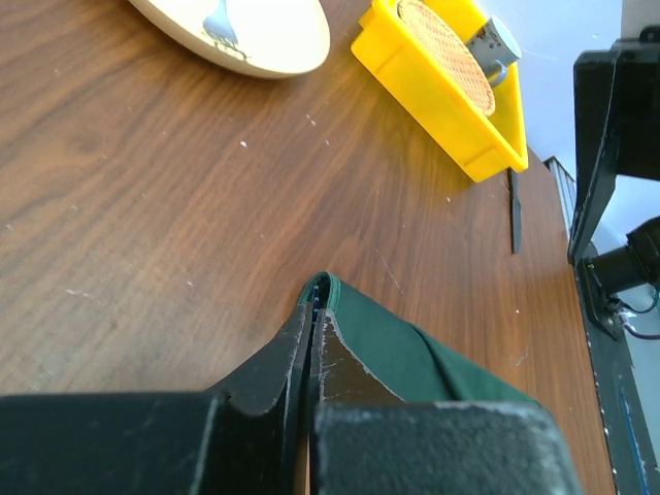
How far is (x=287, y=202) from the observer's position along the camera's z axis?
0.27 m

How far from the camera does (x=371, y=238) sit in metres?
0.32

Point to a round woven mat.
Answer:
(443, 52)

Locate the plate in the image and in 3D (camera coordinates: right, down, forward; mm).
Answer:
(268, 36), at (-55, -173, 321)

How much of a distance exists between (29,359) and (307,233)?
16.6 centimetres

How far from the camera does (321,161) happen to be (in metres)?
0.32

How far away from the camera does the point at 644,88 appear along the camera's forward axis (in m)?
0.22

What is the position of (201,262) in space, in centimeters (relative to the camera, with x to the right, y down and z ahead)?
(-7.2, 0.6, 21.3)

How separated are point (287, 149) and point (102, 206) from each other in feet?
0.46

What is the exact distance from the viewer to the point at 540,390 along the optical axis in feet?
1.28

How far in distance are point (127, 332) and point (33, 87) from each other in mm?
130

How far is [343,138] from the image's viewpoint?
352 mm

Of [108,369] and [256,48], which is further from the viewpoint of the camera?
[256,48]

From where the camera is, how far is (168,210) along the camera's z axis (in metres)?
0.21

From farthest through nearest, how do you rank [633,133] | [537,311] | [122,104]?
[537,311]
[633,133]
[122,104]

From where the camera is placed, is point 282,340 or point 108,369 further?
point 108,369

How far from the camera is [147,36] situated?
10.05 inches

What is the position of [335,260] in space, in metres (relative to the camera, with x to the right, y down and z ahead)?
(-0.001, 0.007, 0.281)

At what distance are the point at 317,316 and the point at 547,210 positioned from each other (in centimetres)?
63.4

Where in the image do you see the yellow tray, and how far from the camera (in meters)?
(423, 103), 0.442 meters
